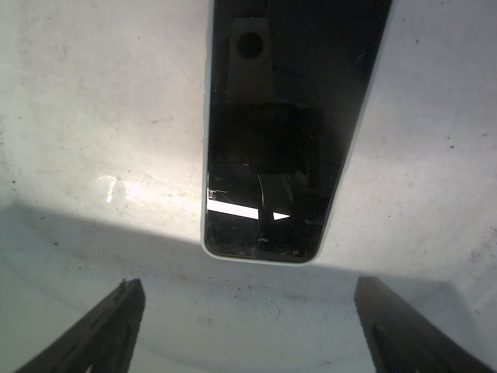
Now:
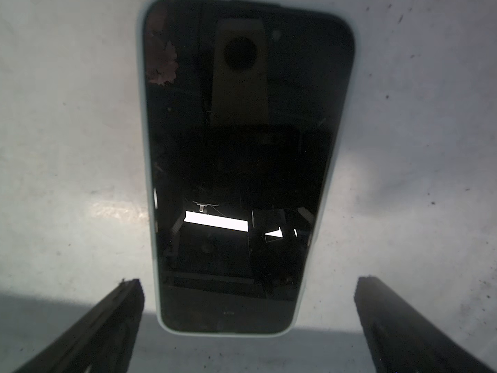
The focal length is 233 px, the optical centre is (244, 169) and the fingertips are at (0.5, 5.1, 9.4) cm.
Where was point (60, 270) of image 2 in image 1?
[119, 195]
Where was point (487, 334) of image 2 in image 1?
[494, 278]
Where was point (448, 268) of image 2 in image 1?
[462, 213]
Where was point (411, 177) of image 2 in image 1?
[433, 120]
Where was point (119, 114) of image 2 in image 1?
[183, 49]
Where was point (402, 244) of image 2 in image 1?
[421, 187]
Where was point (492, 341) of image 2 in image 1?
out of view
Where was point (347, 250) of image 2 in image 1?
[371, 189]
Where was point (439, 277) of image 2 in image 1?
[453, 222]
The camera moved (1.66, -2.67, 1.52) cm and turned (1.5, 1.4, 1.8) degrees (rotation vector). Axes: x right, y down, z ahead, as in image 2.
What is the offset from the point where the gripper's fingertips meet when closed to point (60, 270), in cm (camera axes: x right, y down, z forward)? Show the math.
Match in image 1: (119, 195)
Lens distortion: small
With the camera's turn undone = (119, 195) rotated by (-1.5, -1.4, -1.8) degrees = (112, 206)
Shift in y = 206 - 270 = -64 px
Pixels from centre = 206 - 169 = 37 px
Depth = (focal length × move down - pixels from centre × move ahead) / shift = (233 × (-2.67) - 37 × 1.52) / (-64) = (-622.11 - 56.24) / (-64) = -678.35 / (-64) = 10.6 cm
Right of the camera ≈ -8.4 cm
Down from the camera ≈ 4.3 cm
From the fingertips = (right, down, depth) - fingertips = (-8.4, 4.3, 10.6) - (0.5, 5.1, 9.4) = (-8.9, -0.8, 1.2) cm
If I closed now, would that point be between the fingertips? no
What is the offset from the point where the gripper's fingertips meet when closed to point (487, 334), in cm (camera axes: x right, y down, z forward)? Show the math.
Match in image 1: (494, 278)
Lens distortion: small
With the camera's turn undone = (494, 278) rotated by (-1.5, -1.4, -1.8) degrees = (488, 275)
Shift in y = 275 - 334 = -59 px
Pixels from centre = 275 - 169 = 106 px
Depth = (focal length × move down - pixels from centre × move ahead) / shift = (233 × (-2.67) - 106 × 1.52) / (-59) = (-622.11 - 161.12) / (-59) = -783.23 / (-59) = 13.3 cm
Right of the camera ≈ 13.9 cm
Down from the camera ≈ 8.9 cm
From the fingertips = (right, down, depth) - fingertips = (13.9, 8.9, 13.3) - (0.5, 5.1, 9.4) = (13.4, 3.8, 3.9) cm
If I closed now, would that point be between the fingertips? no
